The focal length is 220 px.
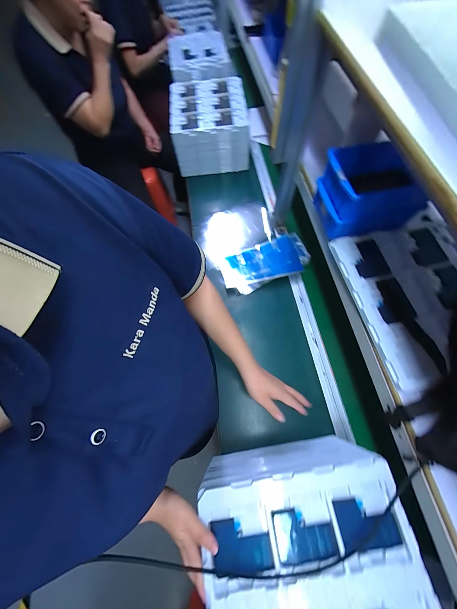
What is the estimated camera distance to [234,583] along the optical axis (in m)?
0.323

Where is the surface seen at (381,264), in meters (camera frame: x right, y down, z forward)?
(0.319, -0.083, 0.457)

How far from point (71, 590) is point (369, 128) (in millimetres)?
2506

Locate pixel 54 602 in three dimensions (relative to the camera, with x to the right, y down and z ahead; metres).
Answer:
(-0.992, 1.703, 1.255)

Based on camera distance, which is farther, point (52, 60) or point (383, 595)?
point (52, 60)

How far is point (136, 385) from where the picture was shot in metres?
0.207

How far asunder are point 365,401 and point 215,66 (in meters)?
1.615

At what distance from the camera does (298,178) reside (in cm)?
61.5

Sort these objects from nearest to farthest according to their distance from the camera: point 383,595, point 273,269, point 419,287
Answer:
point 383,595 → point 419,287 → point 273,269

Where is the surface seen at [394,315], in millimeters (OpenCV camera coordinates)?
(318, 22, 421)

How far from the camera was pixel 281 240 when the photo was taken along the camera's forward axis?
72.5 cm

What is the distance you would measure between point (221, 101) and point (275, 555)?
1.283m

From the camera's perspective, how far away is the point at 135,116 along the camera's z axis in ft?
3.846

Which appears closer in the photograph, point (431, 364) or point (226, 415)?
point (431, 364)

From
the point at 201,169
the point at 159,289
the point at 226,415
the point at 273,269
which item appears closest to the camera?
the point at 159,289

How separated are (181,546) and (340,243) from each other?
617 millimetres

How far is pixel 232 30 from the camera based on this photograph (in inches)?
47.87

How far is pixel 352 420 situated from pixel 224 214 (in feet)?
2.707

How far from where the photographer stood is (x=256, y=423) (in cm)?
58.8

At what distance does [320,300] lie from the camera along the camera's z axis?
768 millimetres

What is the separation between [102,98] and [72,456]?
1302 mm

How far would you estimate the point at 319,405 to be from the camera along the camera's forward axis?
58.8cm
